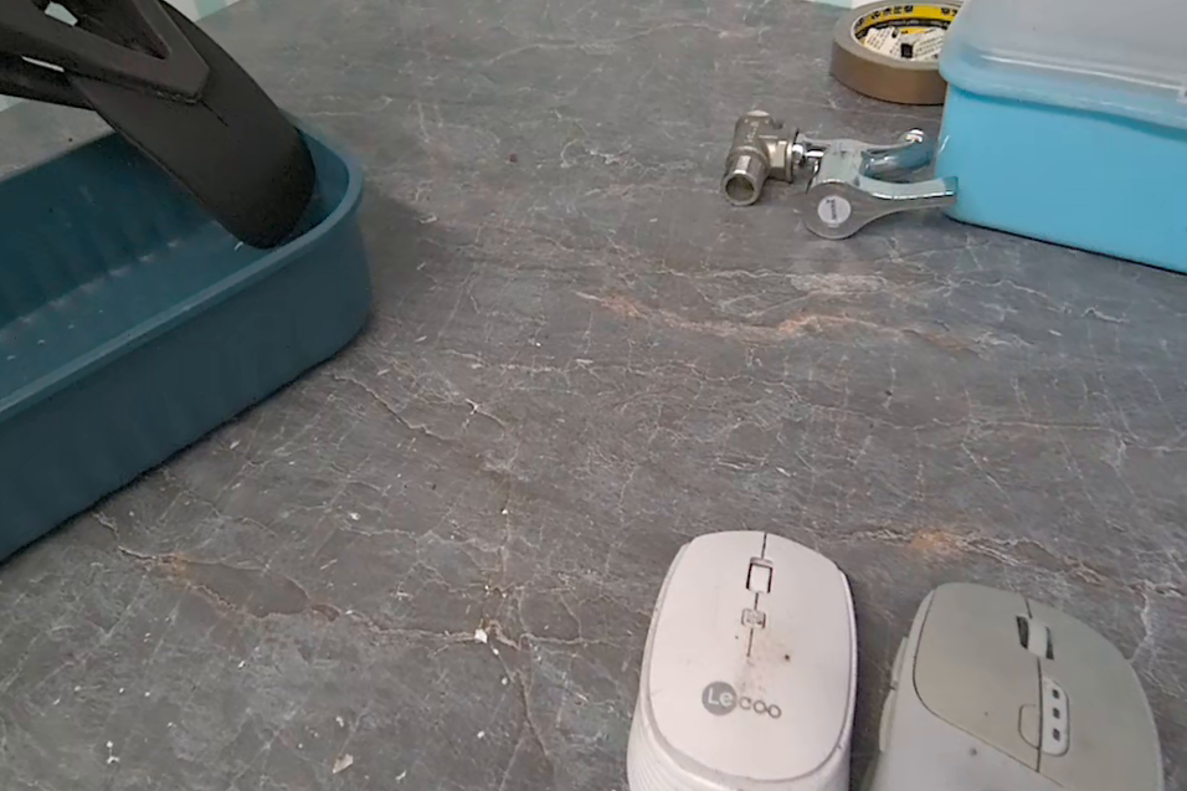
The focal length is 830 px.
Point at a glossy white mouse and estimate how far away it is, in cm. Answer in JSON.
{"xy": [736, 749], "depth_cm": 21.3}
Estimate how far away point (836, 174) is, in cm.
39.9
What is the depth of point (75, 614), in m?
0.300
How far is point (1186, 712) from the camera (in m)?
0.239
